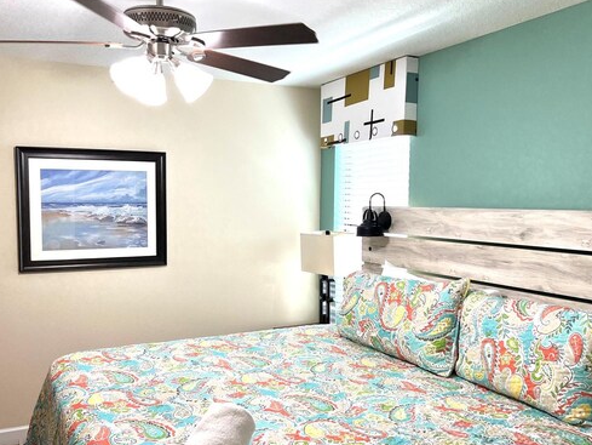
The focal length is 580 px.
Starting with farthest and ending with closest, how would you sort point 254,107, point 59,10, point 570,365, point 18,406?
point 254,107
point 18,406
point 59,10
point 570,365

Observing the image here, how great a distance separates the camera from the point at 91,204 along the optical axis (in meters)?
3.69

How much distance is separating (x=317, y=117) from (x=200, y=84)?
2.23 meters

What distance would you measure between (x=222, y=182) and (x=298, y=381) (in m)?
2.00

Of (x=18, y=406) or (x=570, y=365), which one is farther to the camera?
(x=18, y=406)

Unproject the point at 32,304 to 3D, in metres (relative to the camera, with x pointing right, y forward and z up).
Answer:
(-1.67, 3.57, -0.52)

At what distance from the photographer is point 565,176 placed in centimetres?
270

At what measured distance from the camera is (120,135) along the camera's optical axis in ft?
12.4

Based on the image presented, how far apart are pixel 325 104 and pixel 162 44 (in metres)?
2.25

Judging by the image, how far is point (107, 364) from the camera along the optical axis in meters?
2.69

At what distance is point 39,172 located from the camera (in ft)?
11.6

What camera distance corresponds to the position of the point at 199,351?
295cm

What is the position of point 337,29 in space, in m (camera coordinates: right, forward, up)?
(0.21, 3.01, 0.99)

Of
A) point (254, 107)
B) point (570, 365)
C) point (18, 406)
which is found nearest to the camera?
point (570, 365)

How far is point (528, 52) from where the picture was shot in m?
2.87

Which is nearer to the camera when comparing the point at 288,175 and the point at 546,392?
the point at 546,392

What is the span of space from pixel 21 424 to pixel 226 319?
1.51 metres

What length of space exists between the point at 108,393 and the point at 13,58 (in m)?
2.28

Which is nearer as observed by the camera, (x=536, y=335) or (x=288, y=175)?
(x=536, y=335)

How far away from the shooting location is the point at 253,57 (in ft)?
11.4

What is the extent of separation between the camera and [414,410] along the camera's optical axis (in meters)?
2.18

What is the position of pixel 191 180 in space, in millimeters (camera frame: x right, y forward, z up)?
(-736, 4039, 298)

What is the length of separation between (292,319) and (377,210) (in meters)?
1.24
